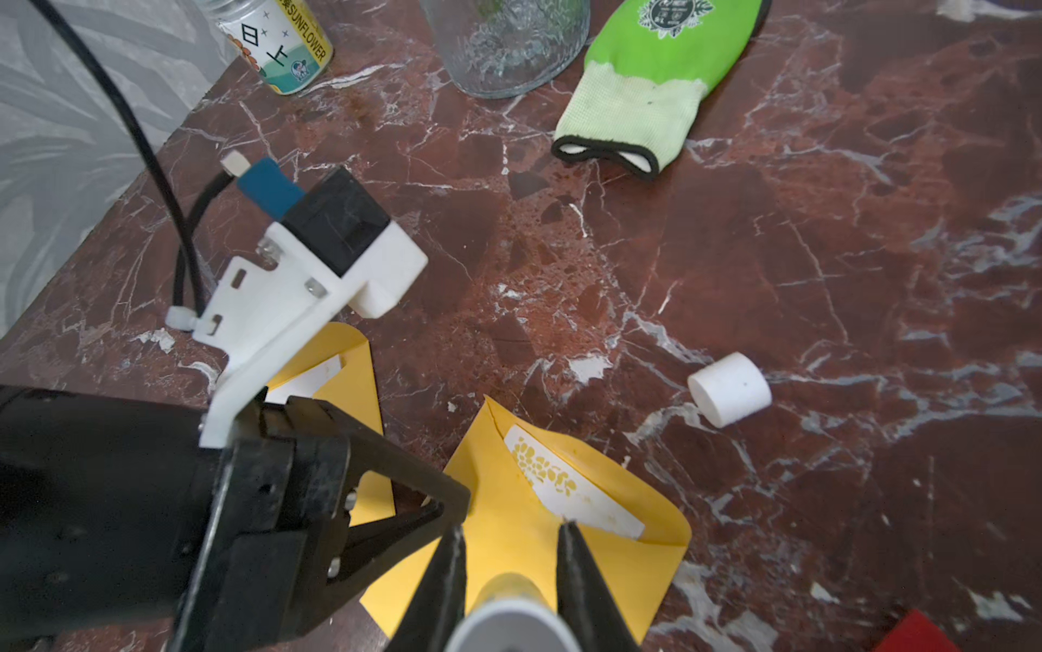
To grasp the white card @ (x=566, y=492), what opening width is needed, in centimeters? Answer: 2.1 centimeters
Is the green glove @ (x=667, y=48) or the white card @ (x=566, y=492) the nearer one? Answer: The white card
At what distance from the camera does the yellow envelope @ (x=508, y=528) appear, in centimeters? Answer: 17.3 centimeters
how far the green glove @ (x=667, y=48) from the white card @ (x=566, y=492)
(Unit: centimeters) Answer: 27.1 centimeters
